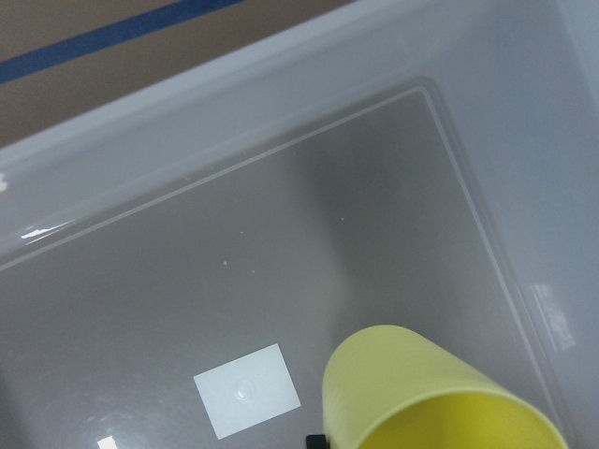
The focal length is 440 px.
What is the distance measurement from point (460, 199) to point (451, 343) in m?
0.074

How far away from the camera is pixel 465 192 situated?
222mm

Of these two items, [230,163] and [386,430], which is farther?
[230,163]

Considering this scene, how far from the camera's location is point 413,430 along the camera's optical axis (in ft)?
0.592

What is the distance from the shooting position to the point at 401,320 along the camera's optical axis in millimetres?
223

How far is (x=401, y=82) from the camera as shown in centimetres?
21.8

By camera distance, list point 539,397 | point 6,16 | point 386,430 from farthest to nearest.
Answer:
point 539,397 → point 6,16 → point 386,430

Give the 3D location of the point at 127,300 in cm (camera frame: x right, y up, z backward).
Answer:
(-8.4, -3.6, -21.3)

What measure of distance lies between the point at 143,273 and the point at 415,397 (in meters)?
0.139

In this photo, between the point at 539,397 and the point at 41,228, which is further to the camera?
the point at 539,397

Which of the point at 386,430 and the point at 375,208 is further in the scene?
the point at 375,208

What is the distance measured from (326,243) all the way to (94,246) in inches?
4.45

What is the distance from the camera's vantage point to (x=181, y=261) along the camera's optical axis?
21.4 cm

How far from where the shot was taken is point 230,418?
0.219 meters

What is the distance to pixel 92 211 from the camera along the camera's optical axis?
21.0cm

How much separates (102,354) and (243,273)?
0.261ft

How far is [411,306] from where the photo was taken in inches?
8.77

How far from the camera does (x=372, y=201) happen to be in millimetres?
219

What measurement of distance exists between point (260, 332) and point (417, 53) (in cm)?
16.0

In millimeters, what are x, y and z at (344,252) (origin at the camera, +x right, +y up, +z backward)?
(23, -13, -219)

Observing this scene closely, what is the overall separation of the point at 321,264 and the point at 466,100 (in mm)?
111

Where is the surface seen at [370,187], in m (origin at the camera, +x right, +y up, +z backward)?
(0.035, 0.020, -0.219)

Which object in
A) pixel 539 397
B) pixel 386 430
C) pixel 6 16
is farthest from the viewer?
pixel 539 397
